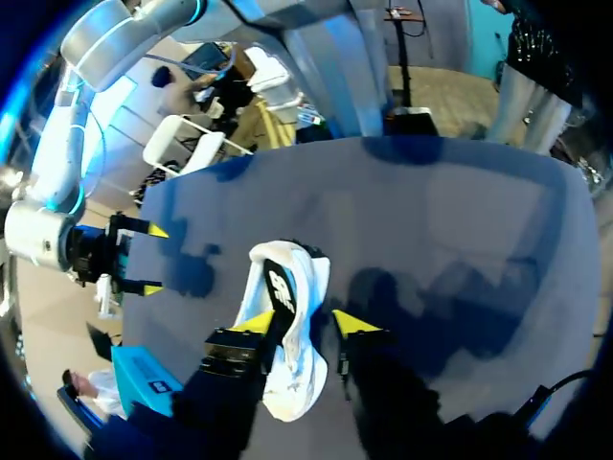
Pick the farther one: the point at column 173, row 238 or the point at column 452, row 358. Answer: point at column 173, row 238
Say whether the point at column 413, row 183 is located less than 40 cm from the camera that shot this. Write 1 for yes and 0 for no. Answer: 1
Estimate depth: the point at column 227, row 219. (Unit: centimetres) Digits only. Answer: 43.7
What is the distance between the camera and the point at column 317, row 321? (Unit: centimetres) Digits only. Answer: 29.8
